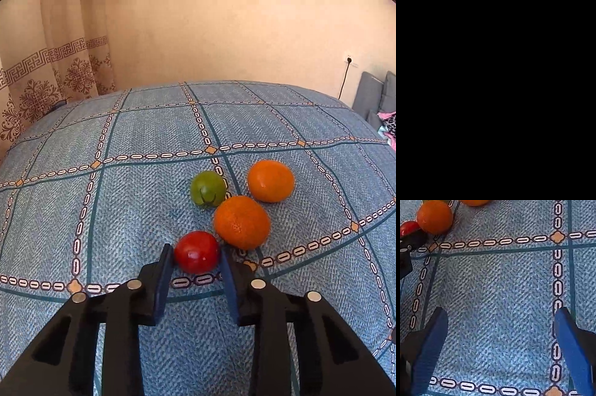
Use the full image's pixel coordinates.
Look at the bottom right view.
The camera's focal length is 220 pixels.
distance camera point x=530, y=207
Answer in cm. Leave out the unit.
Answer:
19.8
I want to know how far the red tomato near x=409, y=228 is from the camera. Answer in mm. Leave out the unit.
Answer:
212
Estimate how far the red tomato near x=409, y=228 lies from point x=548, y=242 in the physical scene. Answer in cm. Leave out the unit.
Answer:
14.5
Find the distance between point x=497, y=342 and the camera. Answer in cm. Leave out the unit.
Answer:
16.5
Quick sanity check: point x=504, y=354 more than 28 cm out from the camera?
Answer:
No.
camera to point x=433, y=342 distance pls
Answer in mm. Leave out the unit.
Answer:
98
